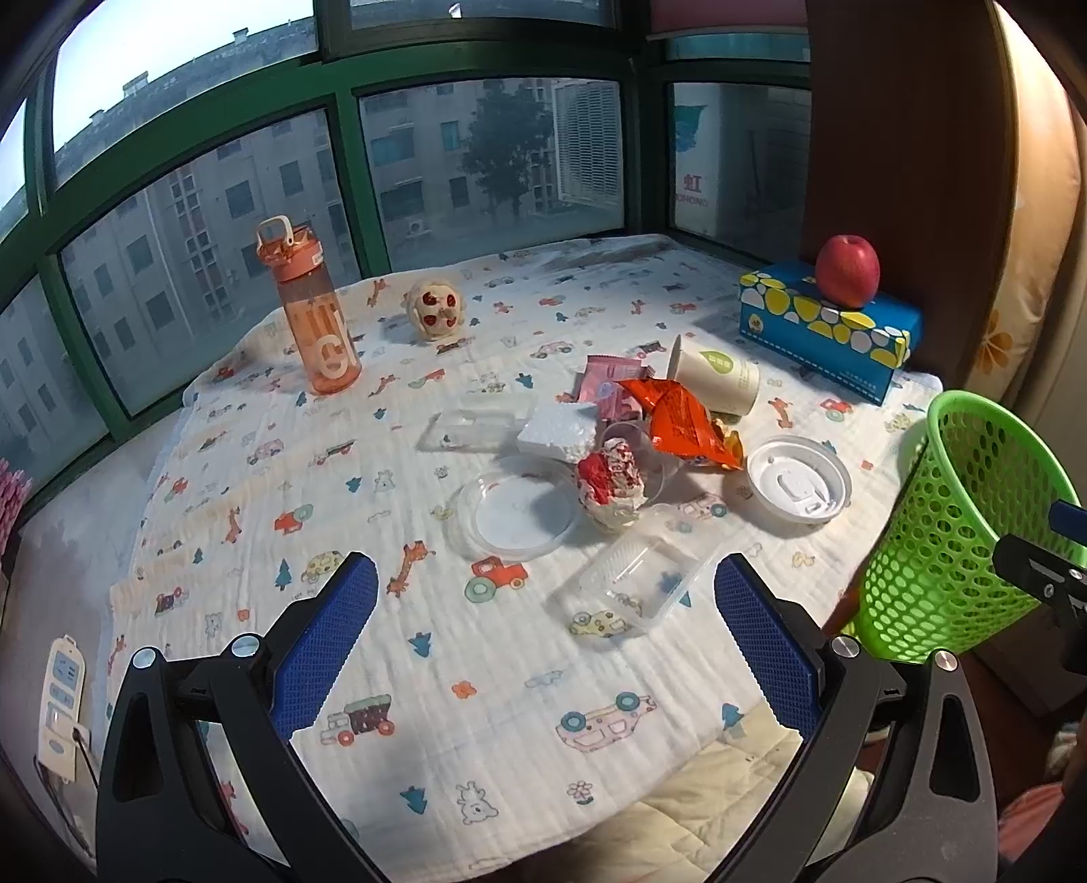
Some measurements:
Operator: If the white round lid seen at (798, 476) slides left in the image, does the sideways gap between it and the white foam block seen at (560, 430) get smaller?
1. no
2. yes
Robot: 2. yes
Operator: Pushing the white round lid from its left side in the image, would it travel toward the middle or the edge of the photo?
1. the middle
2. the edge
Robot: 2. the edge
